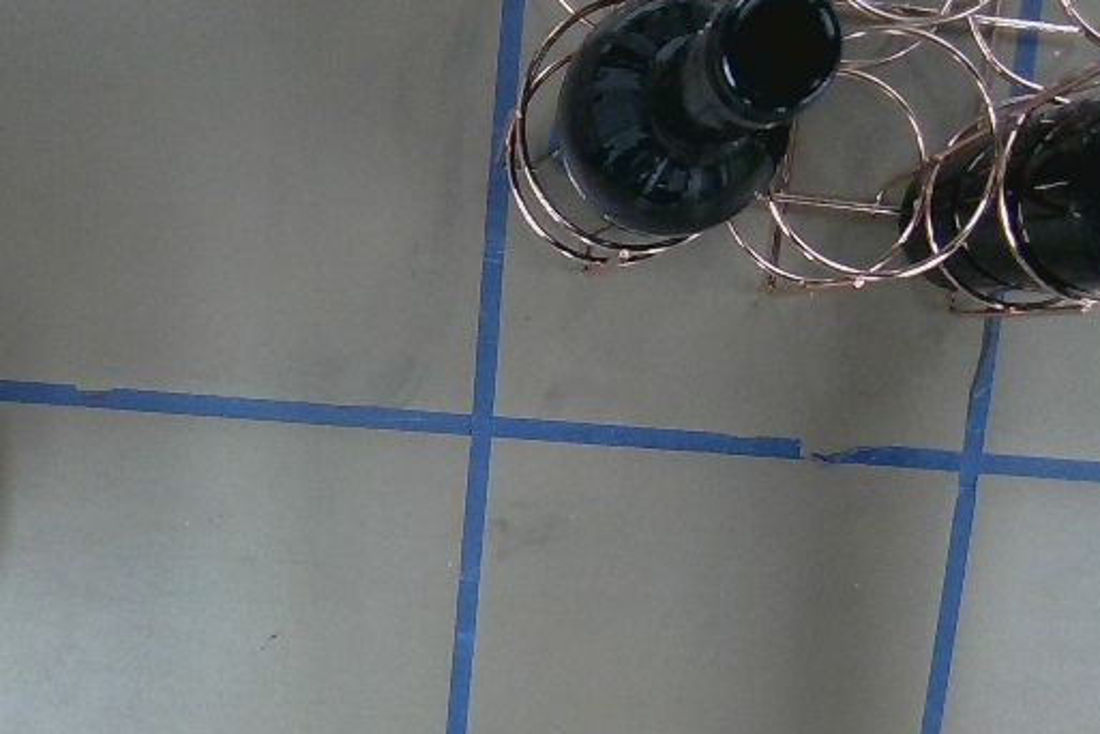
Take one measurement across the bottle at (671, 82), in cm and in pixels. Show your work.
True size ~ 6.7 cm
Endpoints: (591, 35), (785, 149)
Size in pixels = sqrt((785 - 591)**2 + (149 - 35)**2) = 225 px
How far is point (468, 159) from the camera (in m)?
0.45
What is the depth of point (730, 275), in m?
0.46
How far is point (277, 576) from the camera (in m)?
0.47
